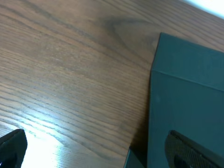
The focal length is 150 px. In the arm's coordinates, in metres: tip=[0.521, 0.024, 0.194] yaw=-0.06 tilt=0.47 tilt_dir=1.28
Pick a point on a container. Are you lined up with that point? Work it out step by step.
Container: pixel (196, 88)
Spot straight below the gripper: (81, 101)
Offset right in the image ≈ 0.234 m
Offset up in the image ≈ 0.025 m
Image right, in the arm's axes = (cos(yaw), sin(yaw)) = (cos(-0.06), sin(-0.06)) = (0.998, -0.060)
Image up, in the arm's axes = (-sin(yaw), cos(yaw)) = (0.060, 0.998)
Move = offset right × image right + offset up × image up = 0.234 × (0.998, -0.060) + 0.025 × (0.060, 0.998) = (0.235, 0.011) m
New position = tip + move = (0.521, 0.024) + (0.235, 0.011) = (0.756, 0.035) m
Distance to move = √(0.235² + 0.011²) = 0.235 m
Lined up (within 0.02 m)? 0.235 ≥ 0.02, so no
